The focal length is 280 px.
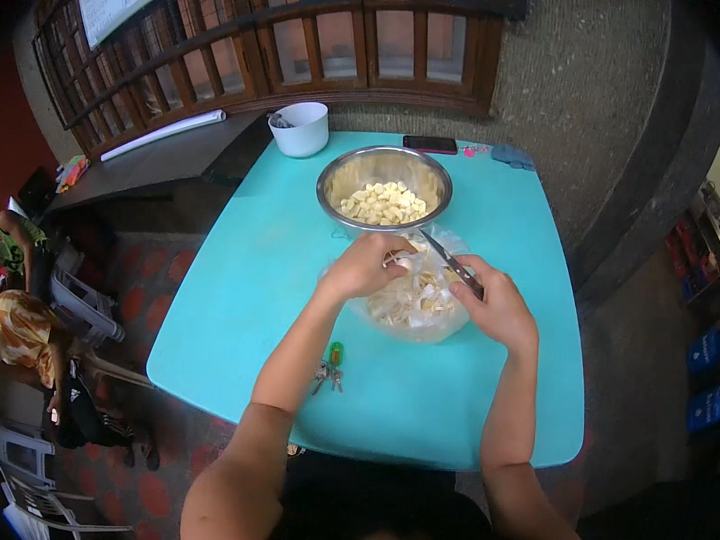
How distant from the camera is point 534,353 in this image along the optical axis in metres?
0.247

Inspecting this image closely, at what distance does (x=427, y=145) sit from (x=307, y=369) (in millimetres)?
715

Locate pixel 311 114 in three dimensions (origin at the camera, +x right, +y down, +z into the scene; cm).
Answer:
(-14.3, -46.4, 72.0)

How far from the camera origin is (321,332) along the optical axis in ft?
1.024

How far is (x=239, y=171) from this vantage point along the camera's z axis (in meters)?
0.735

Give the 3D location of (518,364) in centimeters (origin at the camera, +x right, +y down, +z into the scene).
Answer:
(17.1, 10.0, 25.0)

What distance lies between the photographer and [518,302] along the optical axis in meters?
0.259

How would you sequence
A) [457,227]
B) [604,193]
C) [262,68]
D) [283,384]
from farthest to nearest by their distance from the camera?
[604,193], [262,68], [457,227], [283,384]

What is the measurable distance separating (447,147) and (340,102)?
36.8cm

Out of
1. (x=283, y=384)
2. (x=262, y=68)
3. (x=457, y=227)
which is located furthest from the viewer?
(x=262, y=68)

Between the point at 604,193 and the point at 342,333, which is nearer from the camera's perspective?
the point at 342,333

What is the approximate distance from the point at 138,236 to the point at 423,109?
224.5 centimetres

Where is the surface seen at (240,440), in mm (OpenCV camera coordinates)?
(-120, 169, 218)

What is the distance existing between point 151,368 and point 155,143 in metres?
0.925

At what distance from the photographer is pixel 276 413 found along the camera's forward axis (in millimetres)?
302

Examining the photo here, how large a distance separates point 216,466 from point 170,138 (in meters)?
1.135

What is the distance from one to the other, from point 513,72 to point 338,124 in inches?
23.84

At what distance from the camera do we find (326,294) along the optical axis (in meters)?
0.304

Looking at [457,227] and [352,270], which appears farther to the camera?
[457,227]

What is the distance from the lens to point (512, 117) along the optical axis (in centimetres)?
68.4

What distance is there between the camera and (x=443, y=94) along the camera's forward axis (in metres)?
0.682

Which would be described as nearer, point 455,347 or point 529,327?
point 529,327

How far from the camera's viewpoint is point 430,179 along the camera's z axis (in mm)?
541
